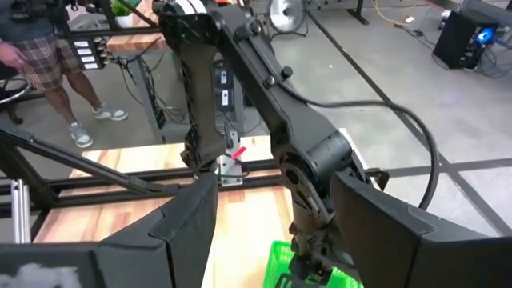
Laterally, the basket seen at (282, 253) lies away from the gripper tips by 0.038 m right.
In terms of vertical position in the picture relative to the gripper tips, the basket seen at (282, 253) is further down.
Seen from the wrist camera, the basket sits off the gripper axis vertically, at 0.295 m down.
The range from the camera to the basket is 0.466 m.
